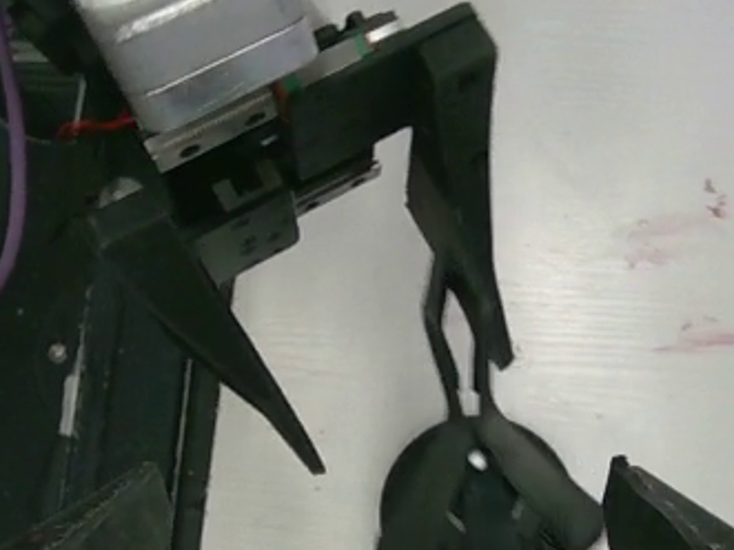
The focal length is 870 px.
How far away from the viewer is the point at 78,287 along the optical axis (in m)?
0.544

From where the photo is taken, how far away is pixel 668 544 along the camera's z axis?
0.347ft

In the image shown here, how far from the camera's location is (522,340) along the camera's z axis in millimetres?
503

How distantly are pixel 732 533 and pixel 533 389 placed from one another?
394mm

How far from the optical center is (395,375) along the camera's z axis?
50.6 cm

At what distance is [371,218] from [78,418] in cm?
21.1

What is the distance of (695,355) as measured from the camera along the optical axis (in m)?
0.487

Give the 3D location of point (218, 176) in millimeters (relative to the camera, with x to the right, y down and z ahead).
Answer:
(-45, -30, 276)

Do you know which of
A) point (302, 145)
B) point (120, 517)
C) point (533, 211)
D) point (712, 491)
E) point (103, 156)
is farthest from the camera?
point (103, 156)

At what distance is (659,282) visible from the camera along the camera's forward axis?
1.648 feet

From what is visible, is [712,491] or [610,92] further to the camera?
[610,92]

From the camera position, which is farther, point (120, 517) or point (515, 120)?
point (515, 120)

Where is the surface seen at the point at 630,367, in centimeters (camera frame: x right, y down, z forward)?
(15.2, 5.3, 49.0)

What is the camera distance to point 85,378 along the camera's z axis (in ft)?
1.730

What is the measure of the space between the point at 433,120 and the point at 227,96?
83mm

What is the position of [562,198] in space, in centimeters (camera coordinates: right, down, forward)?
(11.7, -4.5, 52.4)

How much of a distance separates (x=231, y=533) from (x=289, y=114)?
31.6cm

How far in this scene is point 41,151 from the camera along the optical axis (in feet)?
1.880

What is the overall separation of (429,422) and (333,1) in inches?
10.99

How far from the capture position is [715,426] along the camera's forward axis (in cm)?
47.5

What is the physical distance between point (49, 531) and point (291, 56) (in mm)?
117

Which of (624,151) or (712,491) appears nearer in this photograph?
(712,491)

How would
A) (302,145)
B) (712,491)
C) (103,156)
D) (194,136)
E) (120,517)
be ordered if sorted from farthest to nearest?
1. (103,156)
2. (712,491)
3. (302,145)
4. (194,136)
5. (120,517)
